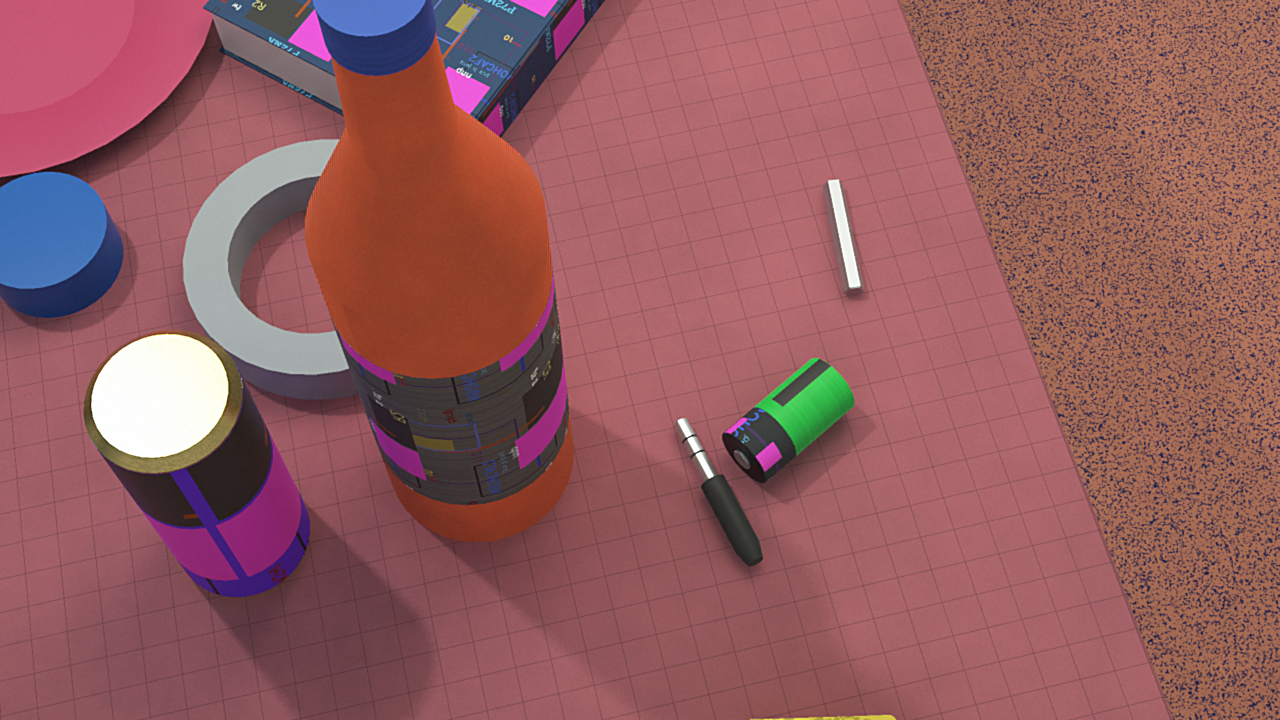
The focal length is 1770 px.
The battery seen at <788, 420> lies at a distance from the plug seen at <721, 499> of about 4.1 cm.
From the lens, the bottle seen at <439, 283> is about 53.0 cm away.
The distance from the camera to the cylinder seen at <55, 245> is 74.0 cm.
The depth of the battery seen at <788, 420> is 70.0 cm.
